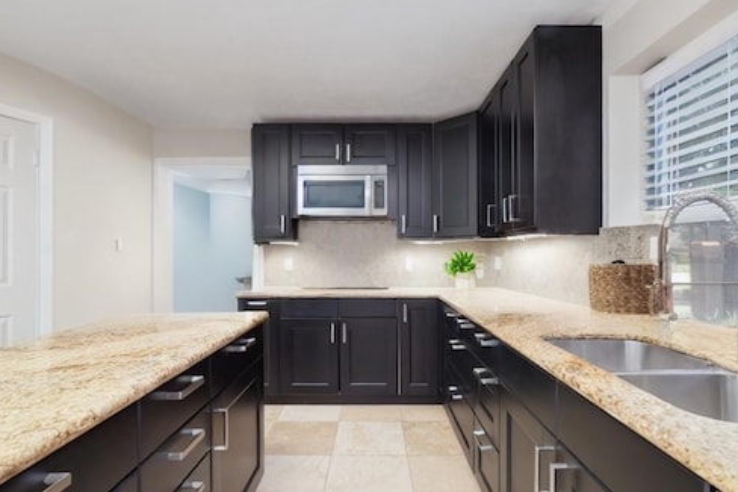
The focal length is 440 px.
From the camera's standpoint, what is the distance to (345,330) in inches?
131

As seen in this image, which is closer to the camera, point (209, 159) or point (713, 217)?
point (713, 217)

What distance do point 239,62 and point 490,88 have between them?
65.0 inches

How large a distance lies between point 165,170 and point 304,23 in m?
2.48

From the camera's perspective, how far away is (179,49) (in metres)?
2.50

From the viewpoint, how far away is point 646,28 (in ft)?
6.07

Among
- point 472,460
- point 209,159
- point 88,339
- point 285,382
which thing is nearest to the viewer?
point 88,339

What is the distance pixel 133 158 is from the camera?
3.75 metres

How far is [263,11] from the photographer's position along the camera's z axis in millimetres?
2110

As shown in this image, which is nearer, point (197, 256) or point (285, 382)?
point (285, 382)

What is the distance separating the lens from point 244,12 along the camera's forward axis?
2.12 m

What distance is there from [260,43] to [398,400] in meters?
2.62

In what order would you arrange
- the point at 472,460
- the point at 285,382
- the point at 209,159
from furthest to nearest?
the point at 209,159
the point at 285,382
the point at 472,460

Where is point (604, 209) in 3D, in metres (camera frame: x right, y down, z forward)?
(1.15, -0.18, 2.13)

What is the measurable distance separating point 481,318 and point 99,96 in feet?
10.4

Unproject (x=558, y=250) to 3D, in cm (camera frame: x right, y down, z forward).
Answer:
(116, 3, 265)

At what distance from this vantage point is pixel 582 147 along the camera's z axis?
7.06 feet

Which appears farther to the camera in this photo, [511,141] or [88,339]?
[511,141]

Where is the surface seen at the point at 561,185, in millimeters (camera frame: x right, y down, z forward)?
(951, -297, 2153)

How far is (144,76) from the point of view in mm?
2891

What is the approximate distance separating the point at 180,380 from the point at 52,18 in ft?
6.92

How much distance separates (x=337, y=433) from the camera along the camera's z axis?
2.80 m

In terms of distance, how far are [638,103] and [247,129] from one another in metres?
3.09
